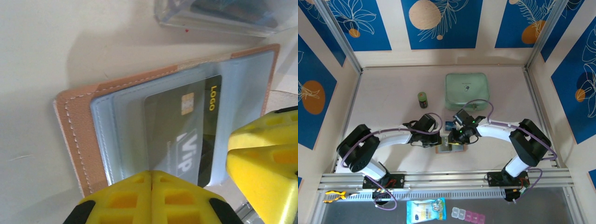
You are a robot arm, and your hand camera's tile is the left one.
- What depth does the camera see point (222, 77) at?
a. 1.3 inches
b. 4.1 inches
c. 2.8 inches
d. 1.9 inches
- b.
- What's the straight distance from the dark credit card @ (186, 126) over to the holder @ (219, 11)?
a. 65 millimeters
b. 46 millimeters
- a.
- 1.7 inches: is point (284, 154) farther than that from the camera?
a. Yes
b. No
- a.
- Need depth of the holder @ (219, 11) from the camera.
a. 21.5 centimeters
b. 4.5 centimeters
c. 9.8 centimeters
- c.
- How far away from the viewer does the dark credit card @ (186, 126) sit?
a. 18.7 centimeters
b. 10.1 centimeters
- b.
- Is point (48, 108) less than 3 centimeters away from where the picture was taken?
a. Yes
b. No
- b.
